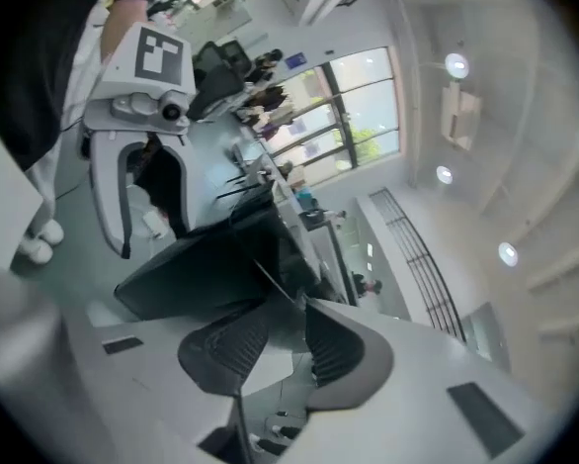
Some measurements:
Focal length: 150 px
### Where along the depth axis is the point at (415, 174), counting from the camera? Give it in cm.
About 418.5 cm

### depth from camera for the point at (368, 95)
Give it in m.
About 2.964 m

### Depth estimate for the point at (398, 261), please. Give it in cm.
About 377.3 cm

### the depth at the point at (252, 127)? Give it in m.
About 3.396 m

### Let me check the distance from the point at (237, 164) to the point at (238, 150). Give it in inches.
About 10.8 in

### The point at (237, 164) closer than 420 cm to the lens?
Yes

